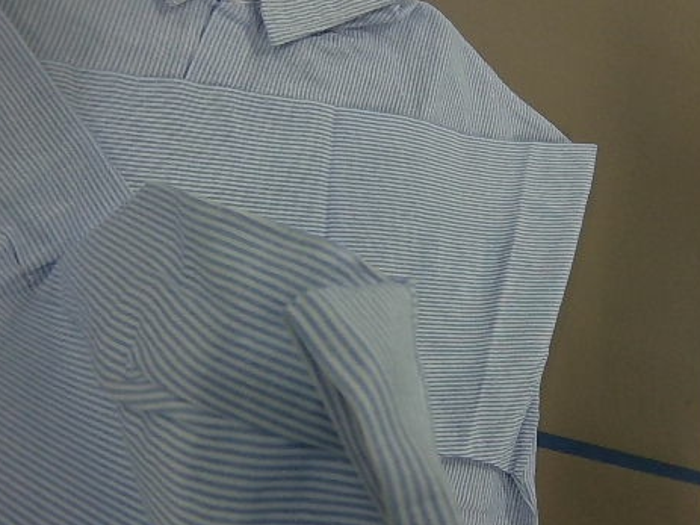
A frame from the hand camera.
What distance separates pixel column 386, row 170 from the camera? Round it.
Answer: The camera is separated from pixel column 386, row 170 by 16 in.
Pixel column 136, row 50 and pixel column 581, row 241: distance? Round it.
Answer: Pixel column 136, row 50 and pixel column 581, row 241 are 12 in apart.
What's the z-distance of pixel column 581, row 241 from the camera? Round it.
Answer: Pixel column 581, row 241 appears at a camera distance of 19 in.
How far away does pixel column 411, row 206 sit from the point where this was shot? Round it.
Answer: The range from the camera to pixel column 411, row 206 is 16 in.
What is the direct line distance between pixel column 213, row 40 and pixel column 411, row 206? Round it.
Answer: The vector from pixel column 213, row 40 to pixel column 411, row 206 has a length of 6 in.
How far is it from pixel column 133, row 37 over to pixel column 386, row 170? Round it.
Answer: The vector from pixel column 133, row 37 to pixel column 386, row 170 has a length of 6 in.
